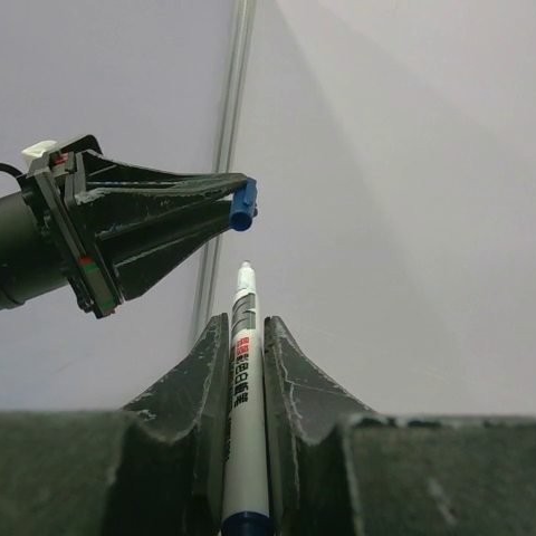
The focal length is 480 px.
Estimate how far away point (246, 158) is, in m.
0.962
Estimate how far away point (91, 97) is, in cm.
72.2
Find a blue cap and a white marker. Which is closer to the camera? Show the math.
Blue cap: pixel (241, 209), depth ≈ 23.0 cm
White marker: pixel (240, 380), depth ≈ 11.9 cm
Compare the depths: 11.9 < 23.0
Answer: white marker
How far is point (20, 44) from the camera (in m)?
0.628
